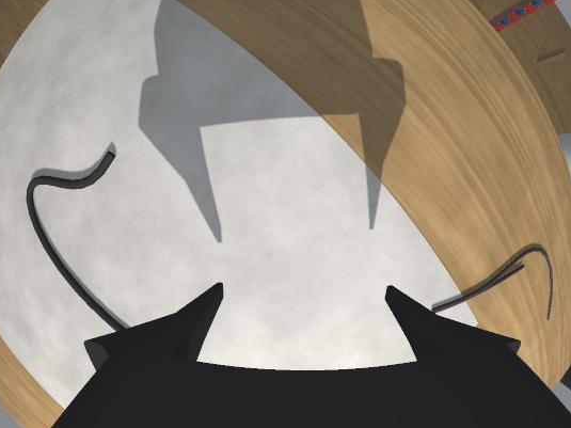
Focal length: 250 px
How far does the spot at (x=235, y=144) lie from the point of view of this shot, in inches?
5.4 inches
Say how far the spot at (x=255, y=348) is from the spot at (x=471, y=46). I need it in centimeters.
29.9 centimeters
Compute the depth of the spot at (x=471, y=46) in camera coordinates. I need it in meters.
0.138 meters
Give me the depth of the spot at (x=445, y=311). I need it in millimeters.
160 millimeters
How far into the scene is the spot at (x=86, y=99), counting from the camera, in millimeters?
124 millimeters
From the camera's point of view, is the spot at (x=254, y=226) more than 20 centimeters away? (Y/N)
N
